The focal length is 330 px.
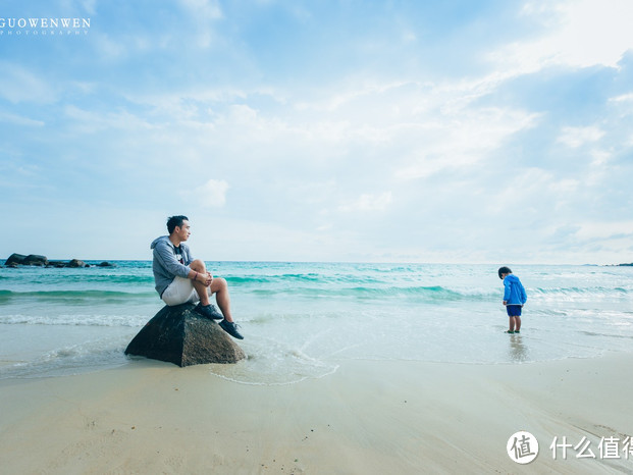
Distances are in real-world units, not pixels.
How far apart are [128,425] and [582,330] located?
32.4ft

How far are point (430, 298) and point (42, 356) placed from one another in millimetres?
14718

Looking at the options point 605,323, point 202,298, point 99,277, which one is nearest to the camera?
point 202,298

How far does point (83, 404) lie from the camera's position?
3313 mm

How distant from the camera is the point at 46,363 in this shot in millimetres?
4776

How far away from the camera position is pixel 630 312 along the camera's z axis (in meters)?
11.8

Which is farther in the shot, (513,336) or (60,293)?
(60,293)

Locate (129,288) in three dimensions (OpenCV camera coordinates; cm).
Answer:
(-989, 277, 1771)

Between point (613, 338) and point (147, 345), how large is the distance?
945 centimetres

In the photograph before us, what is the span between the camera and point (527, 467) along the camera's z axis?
2.40 meters

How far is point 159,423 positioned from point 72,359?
3.06m

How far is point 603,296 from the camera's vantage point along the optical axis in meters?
18.6

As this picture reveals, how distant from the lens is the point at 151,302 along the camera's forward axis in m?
12.5

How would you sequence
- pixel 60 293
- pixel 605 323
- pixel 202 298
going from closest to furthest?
1. pixel 202 298
2. pixel 605 323
3. pixel 60 293

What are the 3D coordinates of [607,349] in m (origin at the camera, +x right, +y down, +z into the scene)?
(5.64, 2.18, 6.26)

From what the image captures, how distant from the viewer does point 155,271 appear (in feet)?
16.8

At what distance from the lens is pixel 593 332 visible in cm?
790

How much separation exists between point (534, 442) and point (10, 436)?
431 centimetres

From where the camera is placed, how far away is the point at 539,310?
1194 cm

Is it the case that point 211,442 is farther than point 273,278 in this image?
No

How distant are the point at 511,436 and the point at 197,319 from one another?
4164mm

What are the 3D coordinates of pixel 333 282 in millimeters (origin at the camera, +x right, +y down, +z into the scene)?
(1238, 3233, 23097)

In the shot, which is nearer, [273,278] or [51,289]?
[51,289]
